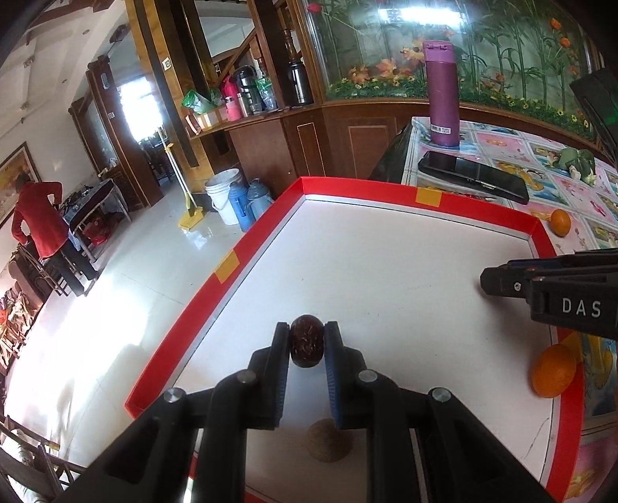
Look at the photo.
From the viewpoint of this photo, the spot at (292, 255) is 8 in away.
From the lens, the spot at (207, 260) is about 63 in away.
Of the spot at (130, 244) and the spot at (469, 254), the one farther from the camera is the spot at (130, 244).
